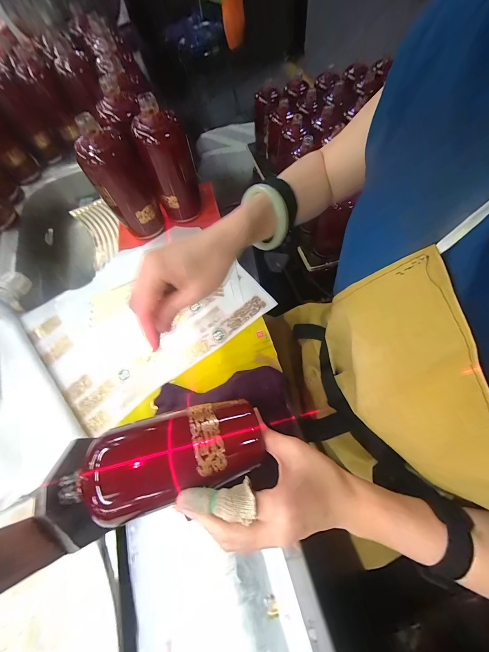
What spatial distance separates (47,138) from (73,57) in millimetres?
183

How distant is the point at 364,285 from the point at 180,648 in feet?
1.375

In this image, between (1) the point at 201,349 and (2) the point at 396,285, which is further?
(1) the point at 201,349

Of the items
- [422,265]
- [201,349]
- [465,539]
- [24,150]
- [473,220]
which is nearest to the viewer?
[473,220]

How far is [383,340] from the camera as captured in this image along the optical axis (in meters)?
0.196

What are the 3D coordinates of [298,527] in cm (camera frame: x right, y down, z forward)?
(4.5, 16.8, 19.9)

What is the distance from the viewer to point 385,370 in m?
0.192

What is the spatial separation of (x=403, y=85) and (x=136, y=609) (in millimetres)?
569

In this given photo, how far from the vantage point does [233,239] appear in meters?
0.253

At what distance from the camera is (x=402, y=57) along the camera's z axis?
0.184m

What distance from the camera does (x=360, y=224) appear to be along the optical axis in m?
0.242

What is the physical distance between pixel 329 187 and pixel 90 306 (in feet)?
1.406

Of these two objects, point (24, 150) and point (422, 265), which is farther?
point (24, 150)

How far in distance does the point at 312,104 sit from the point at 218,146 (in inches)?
17.87

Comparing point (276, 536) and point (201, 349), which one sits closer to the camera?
point (276, 536)

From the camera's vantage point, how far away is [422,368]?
6.34 inches

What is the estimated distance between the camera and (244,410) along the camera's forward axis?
0.900 ft

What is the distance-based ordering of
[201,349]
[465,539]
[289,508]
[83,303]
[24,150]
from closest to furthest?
1. [289,508]
2. [465,539]
3. [201,349]
4. [83,303]
5. [24,150]

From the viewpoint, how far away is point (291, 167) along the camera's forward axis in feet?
1.050

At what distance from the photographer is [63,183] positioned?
2.002 ft

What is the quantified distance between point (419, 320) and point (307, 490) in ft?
0.552

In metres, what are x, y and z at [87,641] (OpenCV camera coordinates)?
(-0.172, 0.347, 0.264)

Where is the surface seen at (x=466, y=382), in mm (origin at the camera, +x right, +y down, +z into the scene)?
(122, 31, 132)
